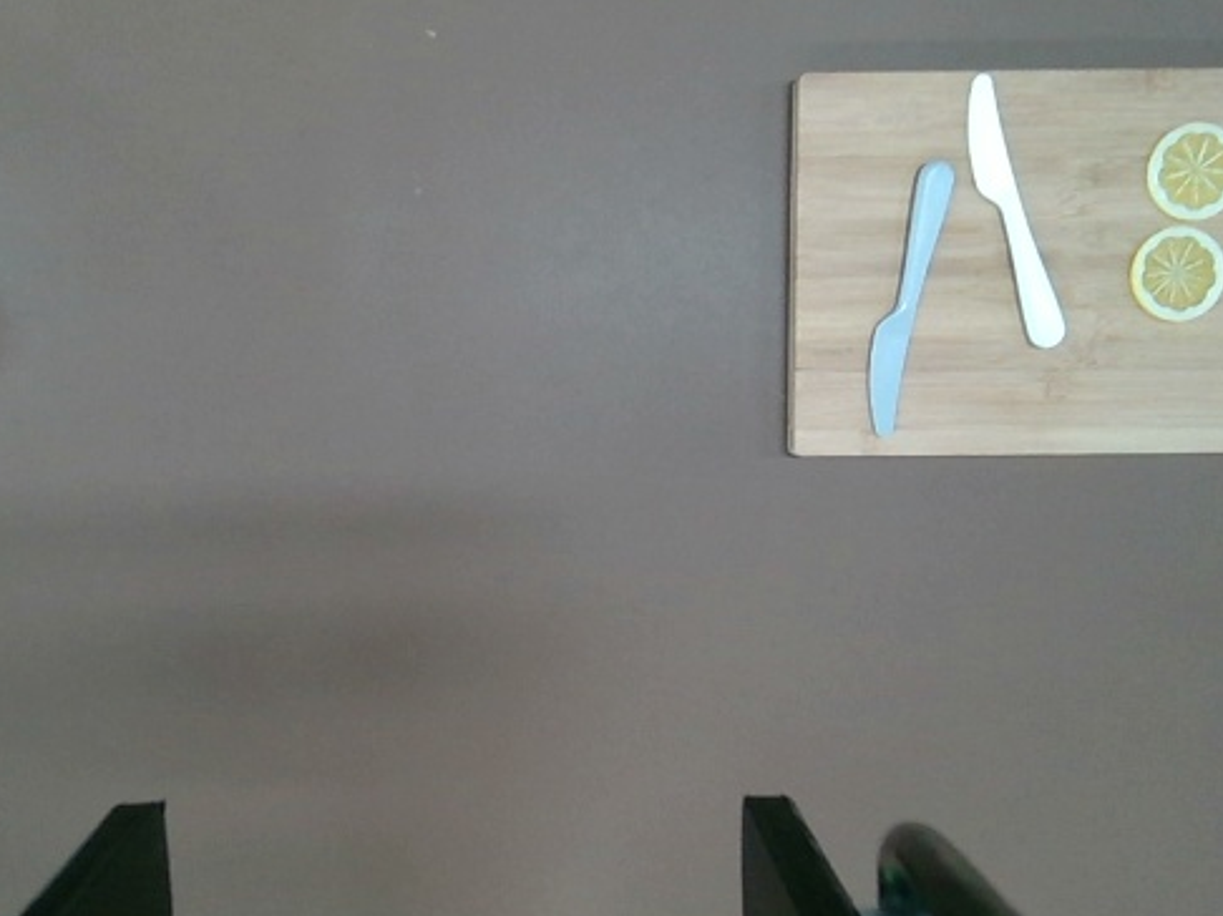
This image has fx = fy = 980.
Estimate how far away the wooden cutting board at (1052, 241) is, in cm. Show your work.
Real size ≈ 23.9 cm
Endpoints: (1051, 71), (1054, 451)
Size in the image = √((1054 − 1051)² + (451 − 71)²) = 380 px
Distance = focal length × real size / size in the image = 980 × 23.9 / 380 = 61.6 cm
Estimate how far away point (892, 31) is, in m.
0.611
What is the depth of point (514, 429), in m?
0.636
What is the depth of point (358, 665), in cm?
65.2
